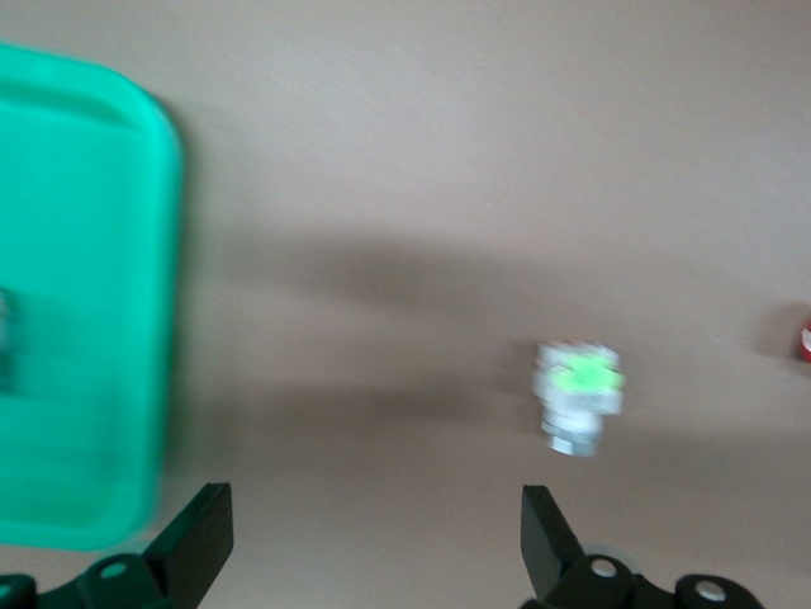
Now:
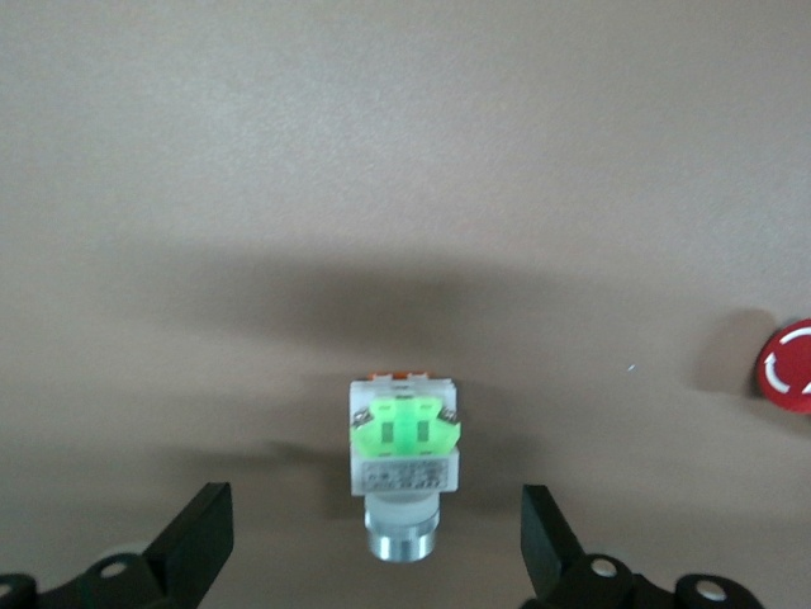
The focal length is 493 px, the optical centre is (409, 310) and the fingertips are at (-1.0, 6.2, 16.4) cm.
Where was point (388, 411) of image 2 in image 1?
[580, 366]
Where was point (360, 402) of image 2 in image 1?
[557, 359]
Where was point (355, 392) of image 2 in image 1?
[550, 353]
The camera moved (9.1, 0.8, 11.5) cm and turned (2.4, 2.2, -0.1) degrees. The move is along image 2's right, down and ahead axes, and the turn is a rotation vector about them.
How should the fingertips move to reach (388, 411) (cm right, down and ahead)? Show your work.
Match in image 1: (580, 366)
Lens distortion: small
With the camera's turn undone = (580, 366) rotated by (-2.4, -2.2, 0.1) degrees = (560, 386)
Shift in x = 560 - 388 = 172 px
Pixels from centre = 560 - 409 = 151 px
Depth = (focal length · move right - pixels from centre · move ahead) / shift = (493 · 9.1 - 151 · 11.5) / 172 = (4486.3 - 1736.5) / 172 = 2749.8 / 172 = 16.0 cm
Right of the camera = (x - centre x) · depth / focal length = (388 - 409) · 16.0 / 493 = -0.7 cm
Down from the camera = (y - centre y) · depth / focal length = (411 - 310) · 16.0 / 493 = 3.3 cm
Offset = (right, down, depth) - fingertips = (-0.7, 3.3, 16.0) - (-1.0, 6.2, 16.4) = (0.3, -2.9, -0.4) cm
Between the fingers? no
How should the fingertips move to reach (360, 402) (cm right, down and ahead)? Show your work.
Match in image 1: (557, 359)
Lens distortion: small
With the camera's turn undone = (557, 359) rotated by (-2.4, -2.2, 0.1) degrees = (537, 380)
Shift in x = 537 - 360 = 177 px
Pixels from centre = 537 - 409 = 128 px
Depth = (focal length · move right - pixels from centre · move ahead) / shift = (493 · 9.1 - 128 · 11.5) / 177 = (4486.3 - 1472) / 177 = 3014.3 / 177 = 17.0 cm
Right of the camera = (x - centre x) · depth / focal length = (360 - 409) · 17.0 / 493 = -1.7 cm
Down from the camera = (y - centre y) · depth / focal length = (402 - 310) · 17.0 / 493 = 3.2 cm
Offset = (right, down, depth) - fingertips = (-1.7, 3.2, 17.0) - (-1.0, 6.2, 16.4) = (-0.7, -3.0, 0.6) cm
Between the fingers? no
